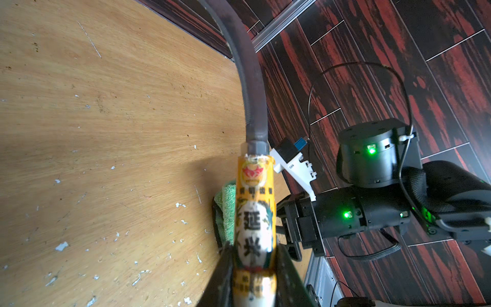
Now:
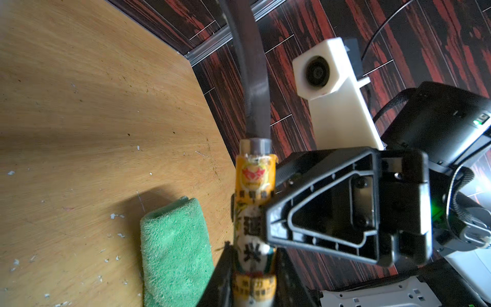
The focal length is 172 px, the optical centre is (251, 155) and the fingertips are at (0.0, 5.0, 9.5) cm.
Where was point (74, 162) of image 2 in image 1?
[150, 160]
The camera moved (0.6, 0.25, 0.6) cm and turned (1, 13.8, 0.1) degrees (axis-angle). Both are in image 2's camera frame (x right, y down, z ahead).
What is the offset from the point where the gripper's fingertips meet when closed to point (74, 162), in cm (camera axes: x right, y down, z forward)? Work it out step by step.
In image 1: (150, 160)
Lens distortion: small
With the camera's turn undone = (150, 160) rotated by (-1, -13.8, -0.1) degrees = (84, 165)
Disparity in x = 84 - 74 = 10 px
Pixels from centre = 84 - 251 = -167 px
Depth = (focal length * move right - pixels from centre * move ahead) / disparity = (172 * 0.6 - (-167) * 0.6) / 10 = (103.2 - (-100.2)) / 10 = 203.4 / 10 = 20.3 cm
Right of the camera = (x - centre x) * depth / focal length = (74 - 251) * 20.3 / 172 = -20.9 cm
Down from the camera = (y - centre y) * depth / focal length = (162 - 155) * 20.3 / 172 = 0.8 cm
From the fingertips = (right, down, depth) - fingertips = (-20.9, 0.8, 20.3) - (0.0, 5.0, 9.5) = (-20.9, -4.2, 10.8) cm
If I closed now, would that point be between the fingertips? no
